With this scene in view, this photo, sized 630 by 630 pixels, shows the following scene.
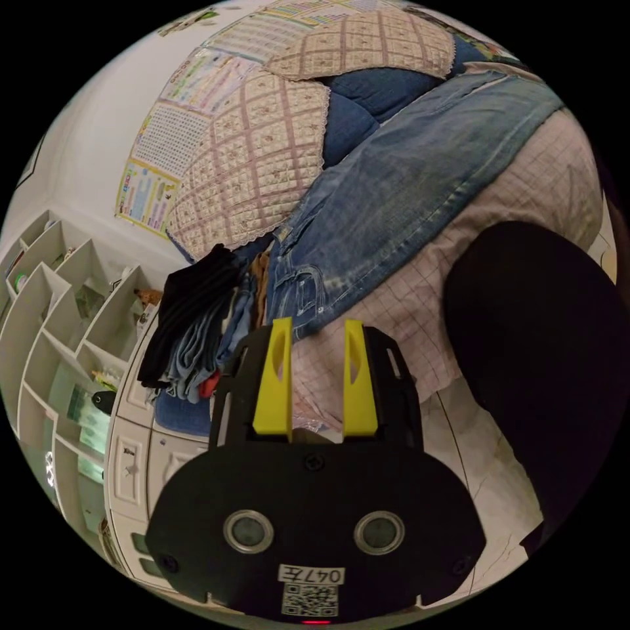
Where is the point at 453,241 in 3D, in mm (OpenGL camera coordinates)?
(186, 108, -198)

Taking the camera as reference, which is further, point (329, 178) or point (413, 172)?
point (329, 178)

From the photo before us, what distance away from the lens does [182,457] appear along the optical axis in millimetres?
824

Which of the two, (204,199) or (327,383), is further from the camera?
(204,199)

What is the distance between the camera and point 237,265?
2.361 feet

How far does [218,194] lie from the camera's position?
779 mm

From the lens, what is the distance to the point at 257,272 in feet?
2.554

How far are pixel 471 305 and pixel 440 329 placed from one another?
0.260 ft

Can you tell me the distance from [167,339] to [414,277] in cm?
56.4

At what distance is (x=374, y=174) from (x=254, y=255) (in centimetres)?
78.8

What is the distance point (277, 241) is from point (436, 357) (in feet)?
2.485

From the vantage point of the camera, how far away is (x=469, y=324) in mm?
170

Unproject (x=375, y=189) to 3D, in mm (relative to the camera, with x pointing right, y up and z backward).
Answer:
(115, 260, -304)

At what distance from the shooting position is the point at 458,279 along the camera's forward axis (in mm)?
192

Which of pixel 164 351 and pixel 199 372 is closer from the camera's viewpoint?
pixel 164 351

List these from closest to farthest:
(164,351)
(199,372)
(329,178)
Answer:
1. (164,351)
2. (199,372)
3. (329,178)

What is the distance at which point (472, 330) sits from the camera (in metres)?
0.165

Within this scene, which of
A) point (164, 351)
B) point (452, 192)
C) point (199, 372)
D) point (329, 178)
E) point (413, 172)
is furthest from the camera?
point (329, 178)

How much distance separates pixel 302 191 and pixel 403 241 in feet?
2.386

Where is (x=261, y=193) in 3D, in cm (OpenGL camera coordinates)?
(-27.1, 61.6, -74.6)

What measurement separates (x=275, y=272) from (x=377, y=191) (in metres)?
0.372

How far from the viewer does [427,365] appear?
278 mm

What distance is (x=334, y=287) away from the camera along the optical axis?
325 mm
